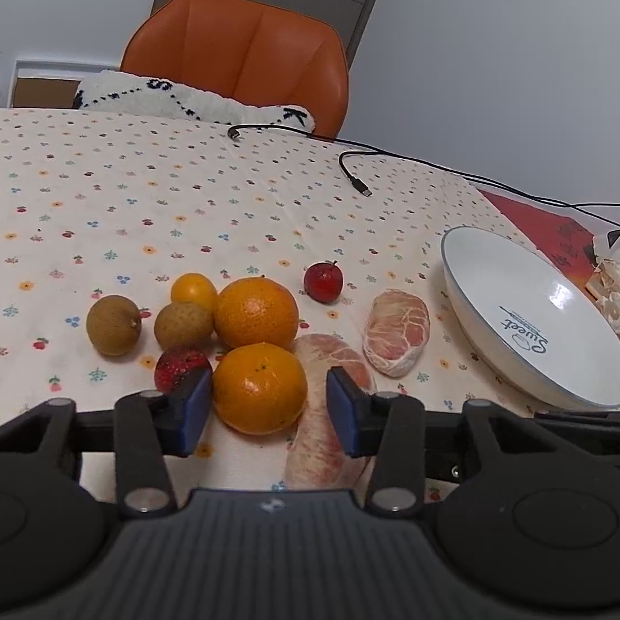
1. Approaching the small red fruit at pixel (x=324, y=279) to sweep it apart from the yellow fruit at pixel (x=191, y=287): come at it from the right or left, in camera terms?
left
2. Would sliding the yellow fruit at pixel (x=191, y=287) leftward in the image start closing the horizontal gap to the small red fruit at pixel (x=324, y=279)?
no
